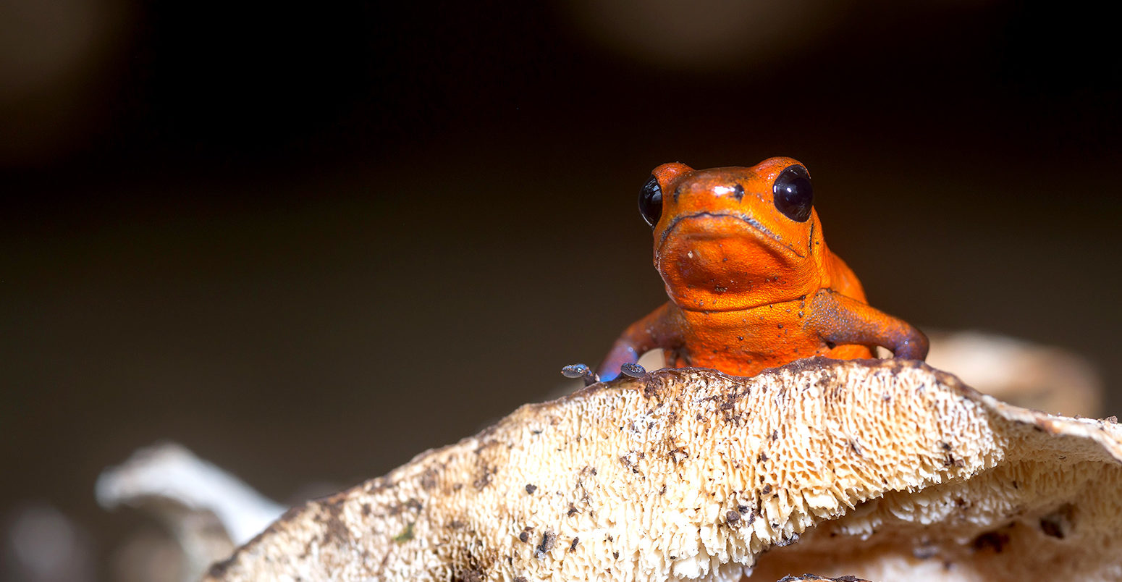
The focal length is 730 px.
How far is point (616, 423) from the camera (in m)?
0.024
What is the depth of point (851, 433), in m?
0.021
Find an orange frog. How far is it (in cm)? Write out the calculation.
Location: (748, 278)
Edges: (640, 211), (924, 349)
Apparent span = sqrt((924 - 640)^2 + (349 - 211)^2) = 316 px
Physical span: about 1.3 cm
Depth = focal length * physical span / apparent span = 730 * 1.3 / 316 = 3.0 cm
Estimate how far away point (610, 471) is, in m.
0.024
